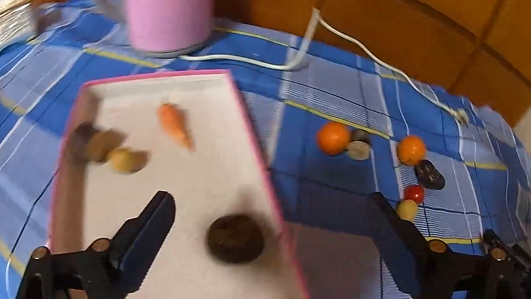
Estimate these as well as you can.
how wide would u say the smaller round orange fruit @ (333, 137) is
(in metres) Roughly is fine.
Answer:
0.04 metres
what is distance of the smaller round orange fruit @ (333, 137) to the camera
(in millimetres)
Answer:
263 millimetres
